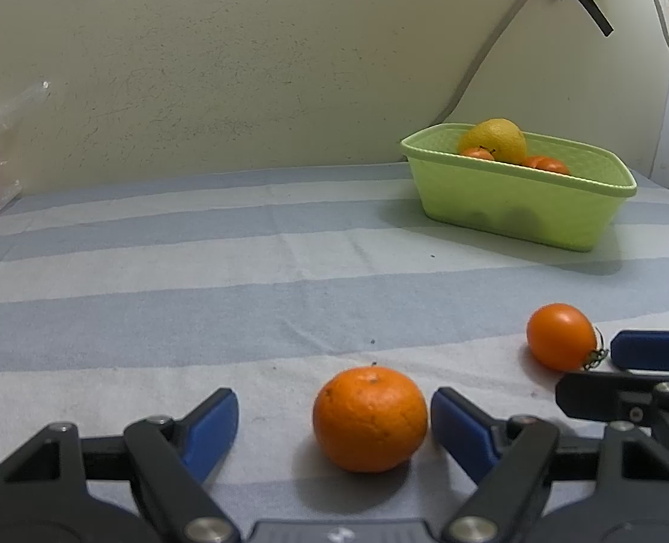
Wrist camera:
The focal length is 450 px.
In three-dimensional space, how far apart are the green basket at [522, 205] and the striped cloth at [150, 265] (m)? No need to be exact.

0.24

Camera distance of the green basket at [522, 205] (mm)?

279

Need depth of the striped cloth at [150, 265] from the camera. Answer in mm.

264

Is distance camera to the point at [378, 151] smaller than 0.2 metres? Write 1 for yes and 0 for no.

0

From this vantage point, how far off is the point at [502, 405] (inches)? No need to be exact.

7

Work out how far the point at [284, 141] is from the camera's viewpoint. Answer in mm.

460

